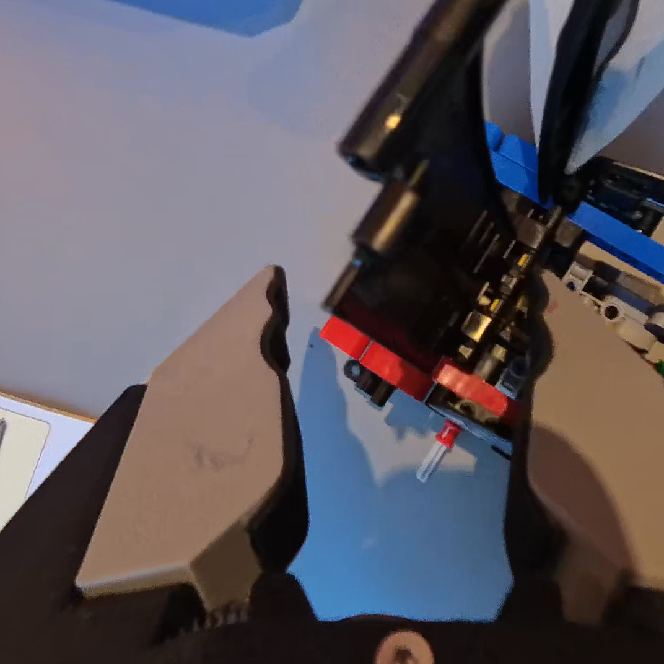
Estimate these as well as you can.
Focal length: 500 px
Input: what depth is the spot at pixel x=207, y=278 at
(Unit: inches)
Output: Somewhere near 8.9 in.
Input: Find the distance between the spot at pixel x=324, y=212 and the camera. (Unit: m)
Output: I'd say 0.216 m.
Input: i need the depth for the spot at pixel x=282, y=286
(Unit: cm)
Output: I'd estimate 12.6 cm.
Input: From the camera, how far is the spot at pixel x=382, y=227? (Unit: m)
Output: About 0.072 m.
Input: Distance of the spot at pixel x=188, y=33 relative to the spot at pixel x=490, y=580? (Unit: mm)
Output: About 272 mm apart.
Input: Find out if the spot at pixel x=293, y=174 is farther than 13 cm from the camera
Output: yes
